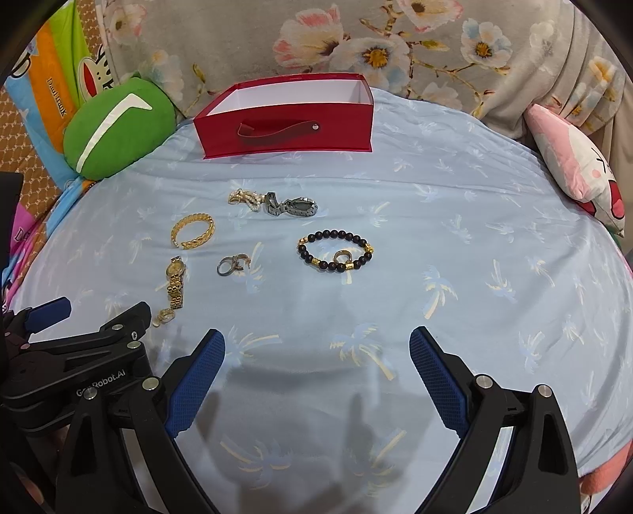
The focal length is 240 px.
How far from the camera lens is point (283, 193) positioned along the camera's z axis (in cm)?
31.3

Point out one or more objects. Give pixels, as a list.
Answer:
- pink plush pillow (574, 162)
- black bead bracelet (335, 250)
- floral blanket (396, 48)

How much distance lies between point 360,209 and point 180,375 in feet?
0.858

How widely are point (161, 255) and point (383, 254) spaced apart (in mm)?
254

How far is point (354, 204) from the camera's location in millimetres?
295

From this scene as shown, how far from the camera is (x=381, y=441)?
0.435 feet

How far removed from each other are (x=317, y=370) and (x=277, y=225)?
166 mm

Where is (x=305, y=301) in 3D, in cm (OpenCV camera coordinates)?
(-1.1, 3.1, 21.0)

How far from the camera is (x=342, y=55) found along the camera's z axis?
0.452 metres

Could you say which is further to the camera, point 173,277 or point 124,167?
point 124,167

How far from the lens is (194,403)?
7.3 cm

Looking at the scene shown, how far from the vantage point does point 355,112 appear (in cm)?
33.9

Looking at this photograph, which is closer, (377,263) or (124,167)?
(377,263)

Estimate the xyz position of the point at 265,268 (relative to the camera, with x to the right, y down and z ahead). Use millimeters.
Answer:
(-51, 2, 234)

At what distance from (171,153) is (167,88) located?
0.890 feet

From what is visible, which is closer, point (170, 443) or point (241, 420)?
point (170, 443)

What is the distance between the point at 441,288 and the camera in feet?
0.697

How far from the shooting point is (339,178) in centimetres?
33.0
